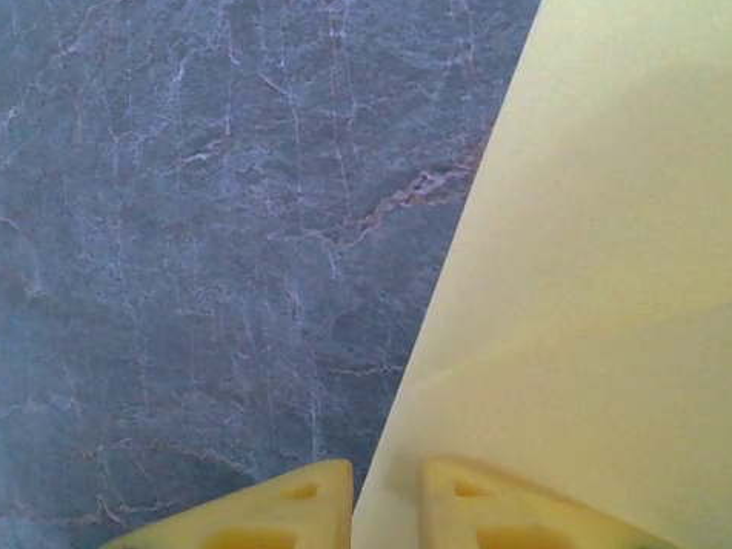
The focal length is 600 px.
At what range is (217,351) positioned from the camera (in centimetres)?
13.3

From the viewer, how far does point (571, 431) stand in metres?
0.082

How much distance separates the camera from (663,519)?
0.251 feet

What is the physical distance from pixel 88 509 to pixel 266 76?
137 mm

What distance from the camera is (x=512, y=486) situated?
3.16 inches

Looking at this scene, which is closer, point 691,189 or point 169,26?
point 691,189

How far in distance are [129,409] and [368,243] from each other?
3.56 inches

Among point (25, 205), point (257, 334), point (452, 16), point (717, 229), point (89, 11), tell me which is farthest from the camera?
point (25, 205)

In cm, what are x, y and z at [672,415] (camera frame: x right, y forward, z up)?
(3.9, 7.5, -1.8)

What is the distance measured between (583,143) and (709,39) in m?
0.018

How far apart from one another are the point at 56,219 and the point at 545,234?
0.472 feet

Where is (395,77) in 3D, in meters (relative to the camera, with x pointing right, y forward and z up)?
(0.005, 0.097, 0.032)

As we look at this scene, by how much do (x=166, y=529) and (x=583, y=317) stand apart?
0.191 ft

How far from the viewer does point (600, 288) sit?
78mm

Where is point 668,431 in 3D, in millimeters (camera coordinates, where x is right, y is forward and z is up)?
(38, 75, -20)

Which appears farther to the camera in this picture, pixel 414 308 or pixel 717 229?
pixel 414 308

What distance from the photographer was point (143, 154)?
0.467ft

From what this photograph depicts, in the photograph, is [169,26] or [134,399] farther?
[134,399]

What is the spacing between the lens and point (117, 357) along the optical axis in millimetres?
158

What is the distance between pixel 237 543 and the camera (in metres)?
0.072

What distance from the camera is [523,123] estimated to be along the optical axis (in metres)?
0.084

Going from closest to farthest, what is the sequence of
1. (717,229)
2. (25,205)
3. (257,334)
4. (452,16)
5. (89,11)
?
(717,229), (452,16), (257,334), (89,11), (25,205)
